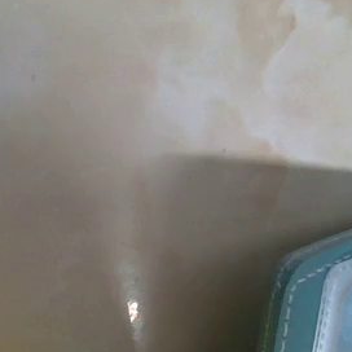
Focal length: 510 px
**i need the depth for the spot at pixel <18, 17>**
7 cm

**Which of these is closer to the viewer: the spot at pixel <277, 256> or the spot at pixel <34, 276>?**
the spot at pixel <34, 276>

**Tell me the distance from the viewpoint to the spot at pixel <283, 245>.**
11 cm

**What distance separates the spot at pixel <18, 17> from the spot at pixel <283, 245>?**
7 cm

**The spot at pixel <35, 220> is how far from the camera?**
8 cm

**Judge whether the spot at pixel <193, 23> lies more than 18 cm away from the camera. (yes/no)**
no

**What is the distance between the camera and the spot at pixel <99, 180>?**
8 cm

